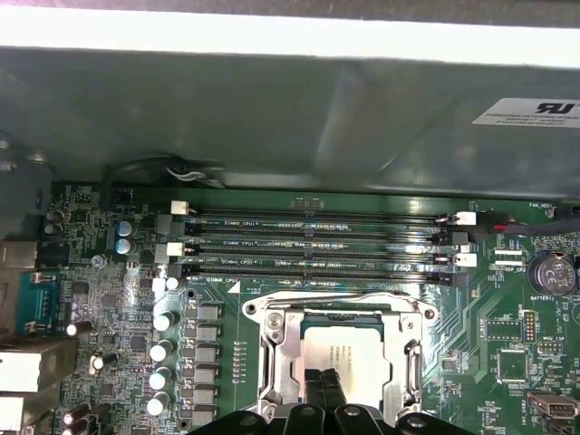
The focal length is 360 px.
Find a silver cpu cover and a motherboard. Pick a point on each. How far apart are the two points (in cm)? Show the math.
Silver cpu cover: at (369, 342), depth: about 18.0 cm
Motherboard: at (158, 275), depth: about 18.9 cm
Offset in the image plane: about 11.4 cm
Depth offset = 18.9 - 18.0 = 0.9 cm
Distance = sqrt(offset in the image plane^2 + depth offset^2) = sqrt(11.4^2 + 0.9^2) = 11.4 cm
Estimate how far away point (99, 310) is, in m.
0.19
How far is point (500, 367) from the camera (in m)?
0.19
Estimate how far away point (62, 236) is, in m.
0.19
